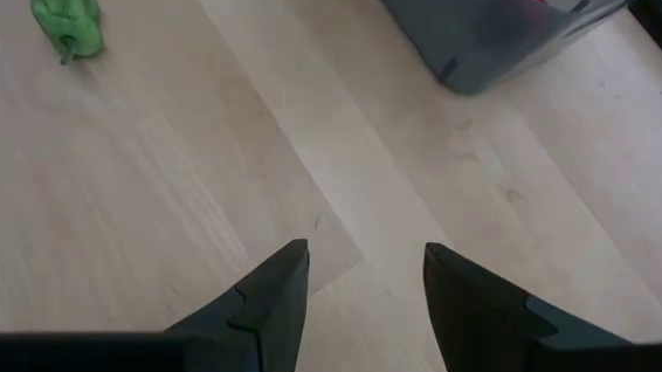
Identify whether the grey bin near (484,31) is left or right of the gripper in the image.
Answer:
right
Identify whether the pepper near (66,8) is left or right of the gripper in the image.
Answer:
left
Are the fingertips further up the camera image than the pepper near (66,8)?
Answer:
no
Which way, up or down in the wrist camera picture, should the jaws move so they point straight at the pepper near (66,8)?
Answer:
up
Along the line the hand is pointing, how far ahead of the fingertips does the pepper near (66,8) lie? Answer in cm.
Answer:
9.5
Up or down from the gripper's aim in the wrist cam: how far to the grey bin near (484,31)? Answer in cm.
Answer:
up: 6.4
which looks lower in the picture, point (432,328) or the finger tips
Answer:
point (432,328)
